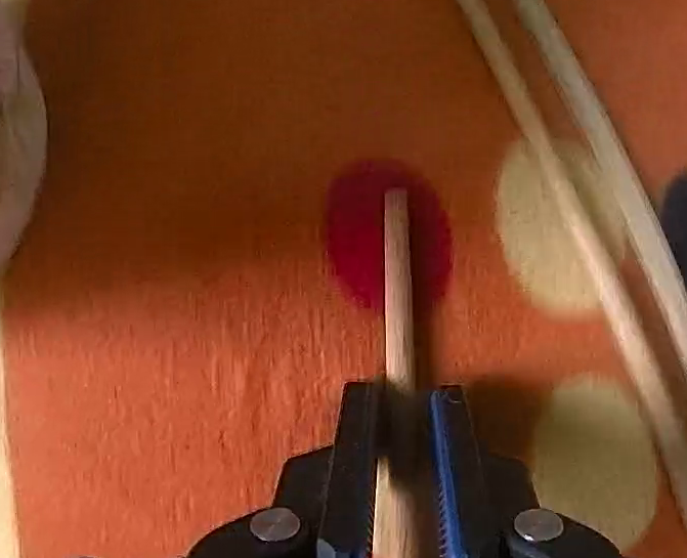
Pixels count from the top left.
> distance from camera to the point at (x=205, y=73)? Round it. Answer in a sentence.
From the viewpoint of this photo, the point at (x=205, y=73) is 14 centimetres away.
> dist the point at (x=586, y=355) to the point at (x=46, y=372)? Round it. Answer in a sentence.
In the real scene, the point at (x=586, y=355) and the point at (x=46, y=372) are separated by 12 centimetres, point to point.
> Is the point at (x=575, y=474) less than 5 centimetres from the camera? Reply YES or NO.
NO
